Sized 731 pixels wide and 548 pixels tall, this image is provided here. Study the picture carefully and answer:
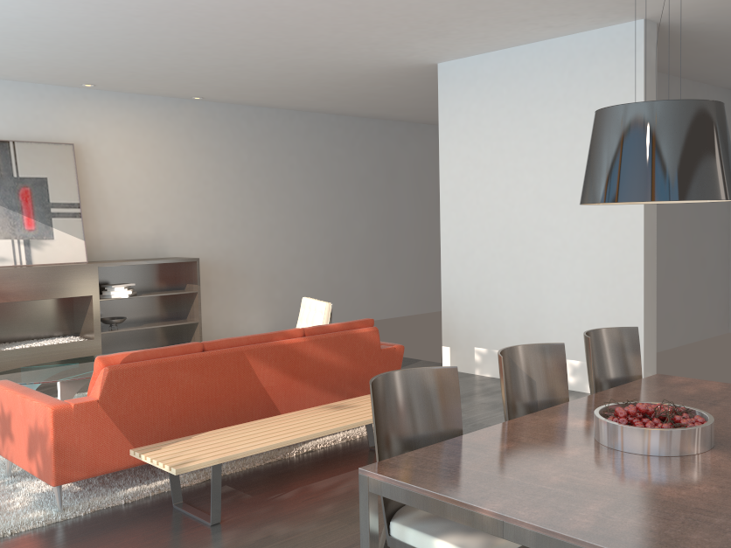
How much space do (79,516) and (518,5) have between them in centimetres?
455

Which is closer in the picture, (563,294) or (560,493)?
(560,493)

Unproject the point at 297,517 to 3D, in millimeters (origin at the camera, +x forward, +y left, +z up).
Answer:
(4108, 357, -1288)

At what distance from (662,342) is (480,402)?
3323 mm

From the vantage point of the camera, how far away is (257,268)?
10671 mm

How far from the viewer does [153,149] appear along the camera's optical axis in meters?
9.57

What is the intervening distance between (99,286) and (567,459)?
24.2ft

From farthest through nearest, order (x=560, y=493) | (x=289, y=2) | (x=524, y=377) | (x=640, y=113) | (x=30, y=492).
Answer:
(x=289, y=2) > (x=30, y=492) > (x=524, y=377) > (x=640, y=113) > (x=560, y=493)

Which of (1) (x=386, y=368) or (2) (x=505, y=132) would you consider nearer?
(1) (x=386, y=368)

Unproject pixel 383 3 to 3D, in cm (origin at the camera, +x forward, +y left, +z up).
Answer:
(566, -13, 198)

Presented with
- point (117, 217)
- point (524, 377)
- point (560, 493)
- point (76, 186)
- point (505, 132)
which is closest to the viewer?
point (560, 493)

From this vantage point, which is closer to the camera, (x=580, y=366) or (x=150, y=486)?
(x=150, y=486)

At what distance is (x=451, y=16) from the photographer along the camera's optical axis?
19.8 ft

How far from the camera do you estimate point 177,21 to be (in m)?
6.09

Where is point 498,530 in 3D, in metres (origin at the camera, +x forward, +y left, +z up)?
(2.22, -0.38, -0.74)

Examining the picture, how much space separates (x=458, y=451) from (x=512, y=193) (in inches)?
189

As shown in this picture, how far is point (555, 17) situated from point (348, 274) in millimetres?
6288

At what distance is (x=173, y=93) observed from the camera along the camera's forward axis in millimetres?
9438

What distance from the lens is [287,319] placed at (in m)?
11.0

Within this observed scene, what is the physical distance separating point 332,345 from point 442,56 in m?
3.59

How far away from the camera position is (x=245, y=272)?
10.5 m

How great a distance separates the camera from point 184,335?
9591mm

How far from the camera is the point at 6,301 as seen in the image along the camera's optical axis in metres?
7.83
